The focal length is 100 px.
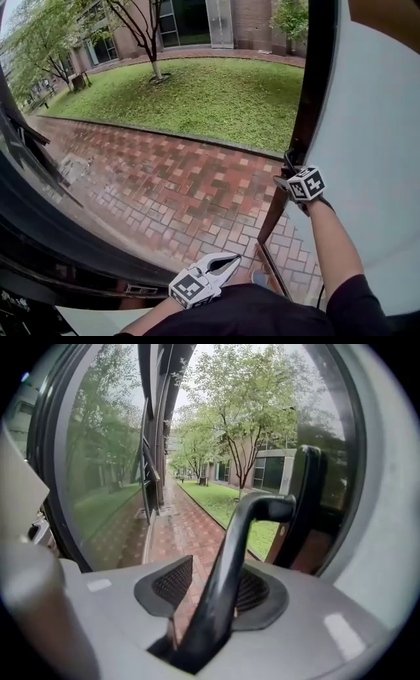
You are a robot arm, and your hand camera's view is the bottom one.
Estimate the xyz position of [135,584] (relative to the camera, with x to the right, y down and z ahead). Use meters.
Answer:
(-0.054, 0.054, 0.051)

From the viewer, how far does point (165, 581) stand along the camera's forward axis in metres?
0.073

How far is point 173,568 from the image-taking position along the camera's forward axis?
82 millimetres

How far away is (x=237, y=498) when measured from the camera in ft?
13.388

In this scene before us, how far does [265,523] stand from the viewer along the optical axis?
91.34 inches

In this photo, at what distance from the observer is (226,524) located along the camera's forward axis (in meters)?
2.377

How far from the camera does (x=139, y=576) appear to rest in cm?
5.9

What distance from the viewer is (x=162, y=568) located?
76 millimetres

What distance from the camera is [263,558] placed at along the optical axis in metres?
1.401

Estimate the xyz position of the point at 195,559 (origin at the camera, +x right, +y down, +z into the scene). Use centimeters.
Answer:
(-25.3, 81.7, 151.9)

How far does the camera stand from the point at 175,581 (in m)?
0.085

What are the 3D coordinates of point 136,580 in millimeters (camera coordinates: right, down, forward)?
(-55, 53, 54)
